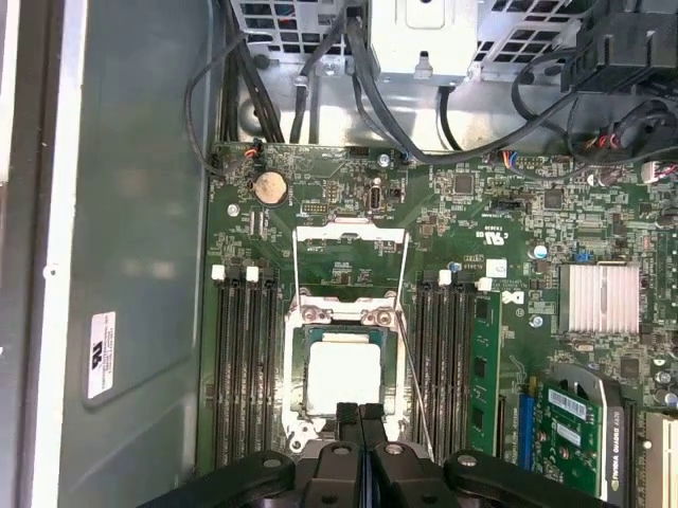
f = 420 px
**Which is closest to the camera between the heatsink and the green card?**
the green card

